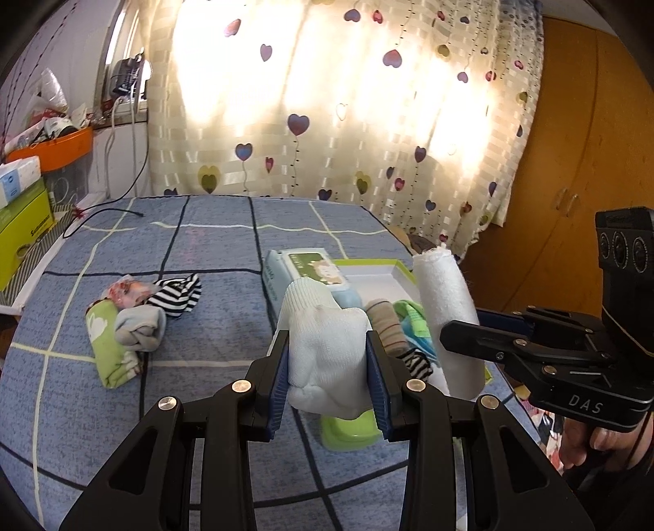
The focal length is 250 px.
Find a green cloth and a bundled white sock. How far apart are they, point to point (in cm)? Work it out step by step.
Green cloth: at (119, 366), depth ≈ 17.9 cm
Bundled white sock: at (328, 382), depth ≈ 10.2 cm
Difference across the image ≈ 21.7 cm
Depth difference = 17.9 − 10.2 = 7.7 cm
Distance = √(difference across the image² + depth difference²) = √(21.7² + 7.7²) = 23.0 cm
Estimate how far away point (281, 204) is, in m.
0.616
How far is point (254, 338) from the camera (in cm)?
29.1
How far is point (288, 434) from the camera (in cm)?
21.0
